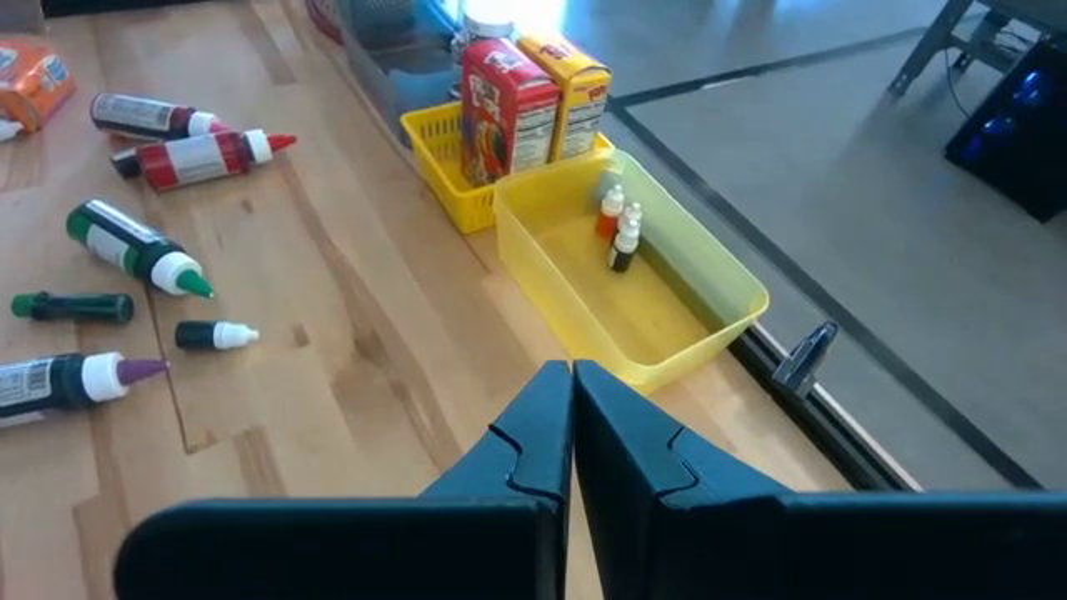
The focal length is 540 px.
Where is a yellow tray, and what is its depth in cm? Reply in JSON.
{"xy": [667, 317], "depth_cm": 42.3}
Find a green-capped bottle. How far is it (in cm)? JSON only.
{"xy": [135, 247], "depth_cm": 36.2}
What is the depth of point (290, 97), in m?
0.542
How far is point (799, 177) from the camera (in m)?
2.001
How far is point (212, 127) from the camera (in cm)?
45.8
